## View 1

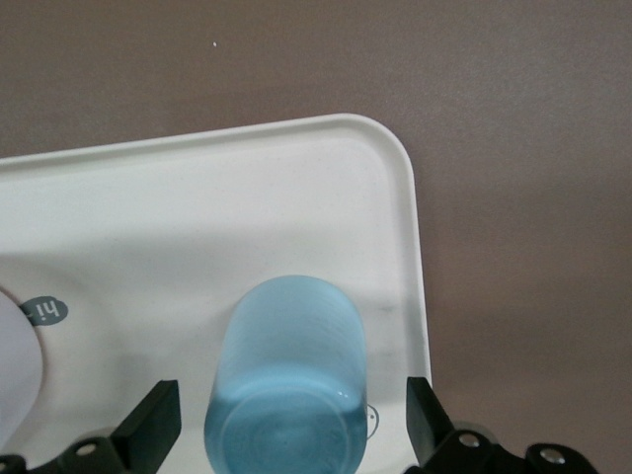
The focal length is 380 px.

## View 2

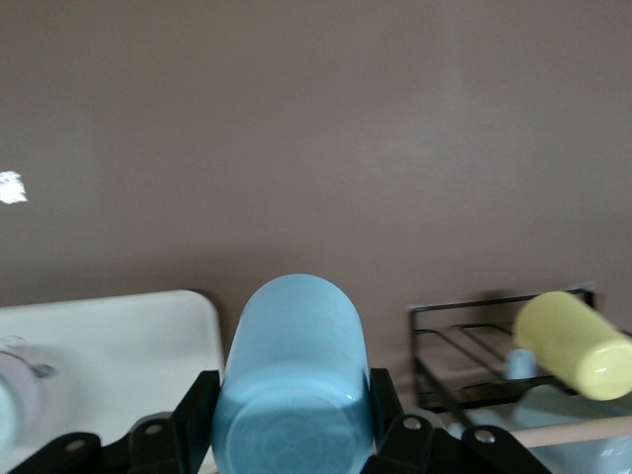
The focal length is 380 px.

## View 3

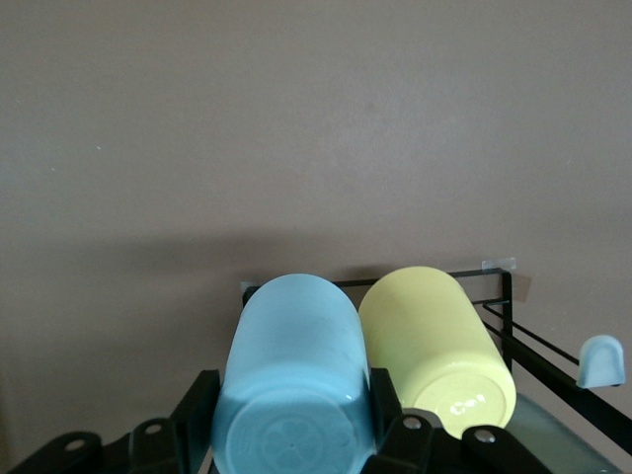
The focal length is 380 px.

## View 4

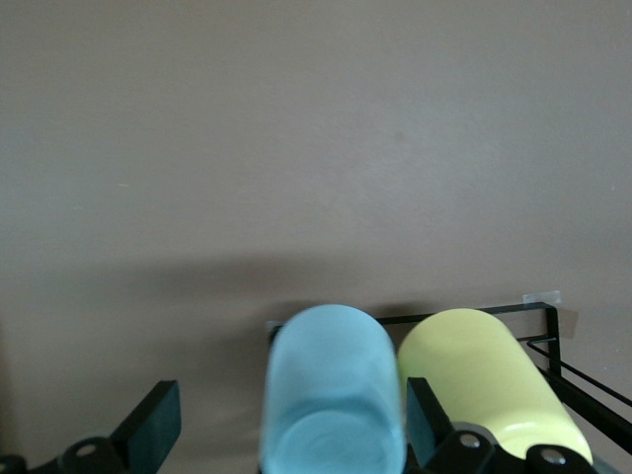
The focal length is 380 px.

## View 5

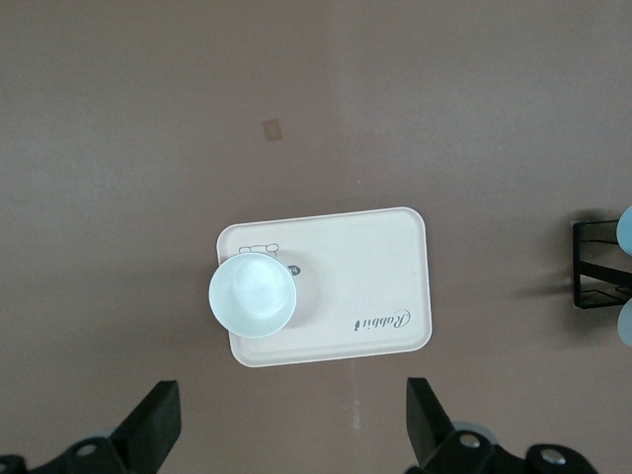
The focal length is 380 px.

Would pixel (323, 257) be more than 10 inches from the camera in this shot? Yes.
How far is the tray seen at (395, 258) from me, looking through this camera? 22.4 inches.
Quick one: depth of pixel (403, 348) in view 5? 23.0 inches.
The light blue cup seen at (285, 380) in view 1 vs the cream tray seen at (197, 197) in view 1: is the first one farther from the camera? No.
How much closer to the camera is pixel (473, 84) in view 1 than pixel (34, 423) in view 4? 4.9 inches.
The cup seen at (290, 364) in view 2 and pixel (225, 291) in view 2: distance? 12.7 inches.
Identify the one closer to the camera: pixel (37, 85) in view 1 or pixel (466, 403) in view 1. Pixel (37, 85) in view 1.
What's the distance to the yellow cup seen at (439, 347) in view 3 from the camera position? 7.2 inches.
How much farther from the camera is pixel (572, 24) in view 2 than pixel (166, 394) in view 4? 12.1 inches.
